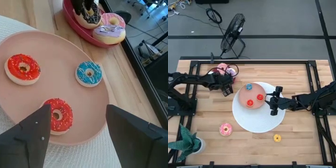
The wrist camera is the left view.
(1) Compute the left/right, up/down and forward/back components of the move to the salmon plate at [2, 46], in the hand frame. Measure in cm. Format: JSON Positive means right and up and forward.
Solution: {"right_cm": -9.9, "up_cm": 3.3, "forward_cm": 11.6}
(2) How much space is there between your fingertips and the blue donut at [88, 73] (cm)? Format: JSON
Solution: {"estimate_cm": 16.9}
